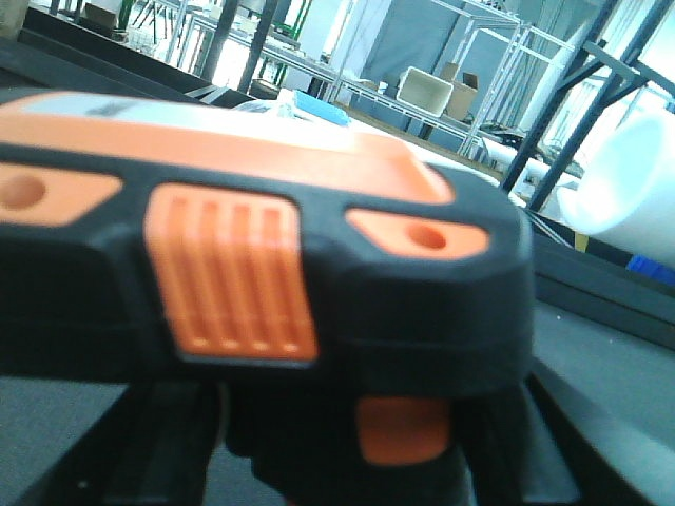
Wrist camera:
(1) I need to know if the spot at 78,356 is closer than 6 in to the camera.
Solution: Yes.
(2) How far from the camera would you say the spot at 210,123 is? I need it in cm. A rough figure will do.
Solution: Roughly 9 cm.
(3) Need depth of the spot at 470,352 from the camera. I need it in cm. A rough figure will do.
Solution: Roughly 7 cm.
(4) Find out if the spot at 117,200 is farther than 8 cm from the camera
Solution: No.
